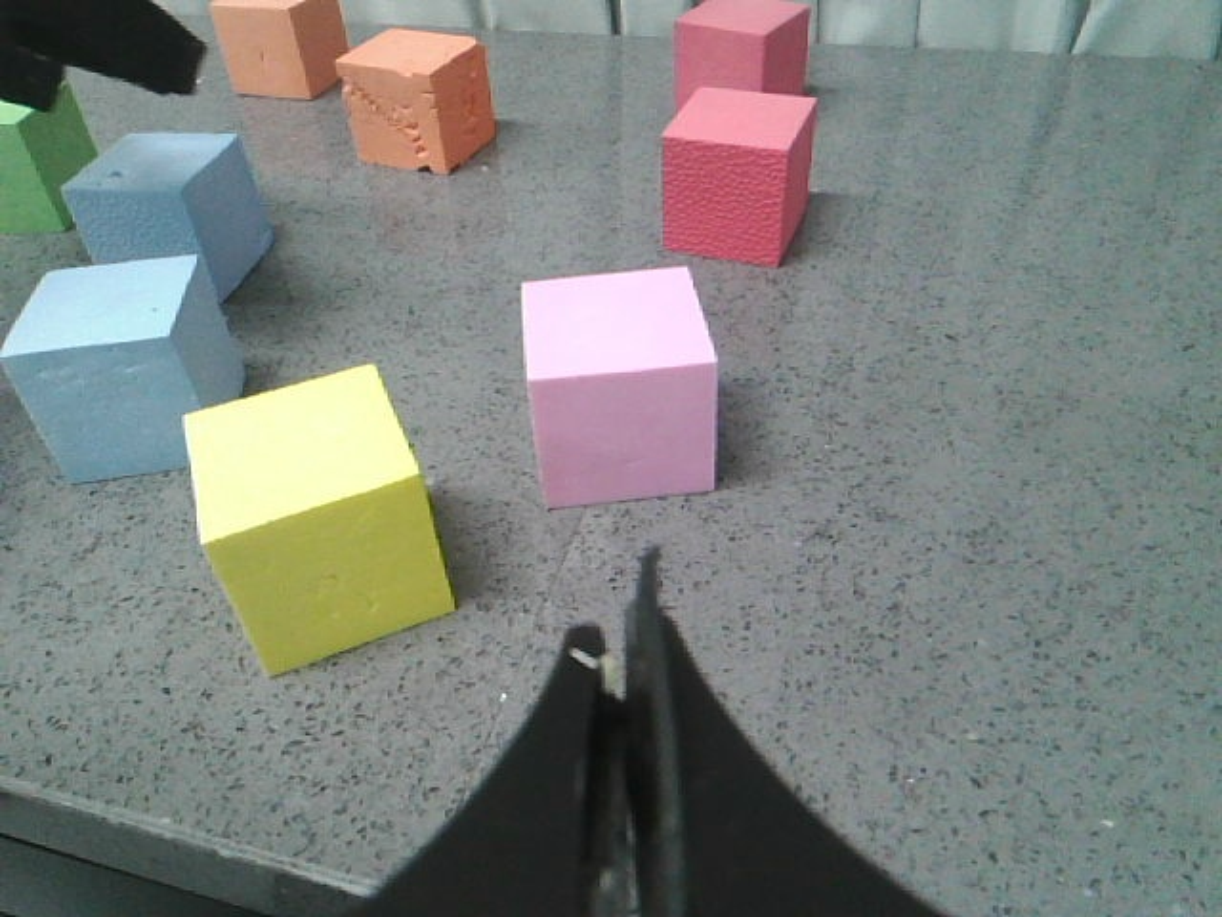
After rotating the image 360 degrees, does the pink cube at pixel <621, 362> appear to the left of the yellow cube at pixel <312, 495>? No
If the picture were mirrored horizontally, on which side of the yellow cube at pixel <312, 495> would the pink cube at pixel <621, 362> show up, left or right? Left
